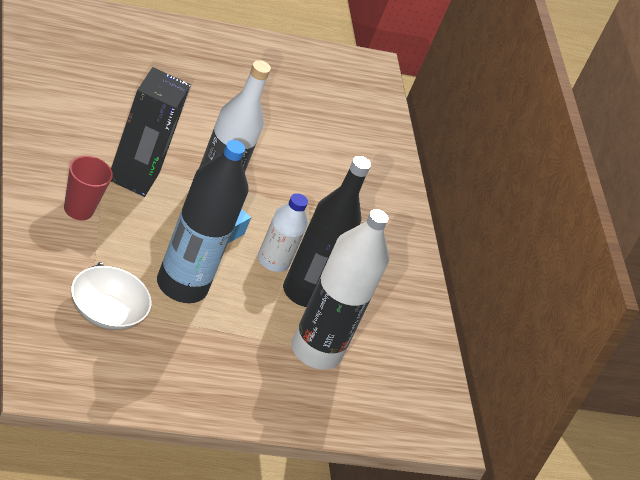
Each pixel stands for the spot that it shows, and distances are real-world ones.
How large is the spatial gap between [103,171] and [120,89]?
0.323 m

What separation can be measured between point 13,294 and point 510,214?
34.01 inches

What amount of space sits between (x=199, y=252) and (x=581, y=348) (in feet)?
2.032

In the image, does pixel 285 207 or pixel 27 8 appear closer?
pixel 285 207

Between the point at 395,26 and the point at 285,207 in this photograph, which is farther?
the point at 395,26

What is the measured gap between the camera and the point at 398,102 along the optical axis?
12.453ft

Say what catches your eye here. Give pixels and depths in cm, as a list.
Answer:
- cup (86, 186): 322.9 cm

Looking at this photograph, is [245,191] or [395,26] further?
[395,26]

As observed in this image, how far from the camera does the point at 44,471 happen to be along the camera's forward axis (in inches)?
153.45

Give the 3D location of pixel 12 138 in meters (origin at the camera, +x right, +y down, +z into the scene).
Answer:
(-0.523, -0.173, 3.384)

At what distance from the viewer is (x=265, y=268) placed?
335.2 cm

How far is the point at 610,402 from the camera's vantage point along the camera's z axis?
4491mm

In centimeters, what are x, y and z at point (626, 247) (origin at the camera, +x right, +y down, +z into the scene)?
(64.1, 1.6, 416.0)

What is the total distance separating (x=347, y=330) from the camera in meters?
3.169

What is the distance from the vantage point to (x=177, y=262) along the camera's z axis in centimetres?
318.4

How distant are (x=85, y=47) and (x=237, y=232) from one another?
0.509 meters

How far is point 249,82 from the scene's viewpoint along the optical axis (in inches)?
128.04

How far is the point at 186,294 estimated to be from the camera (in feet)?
10.565
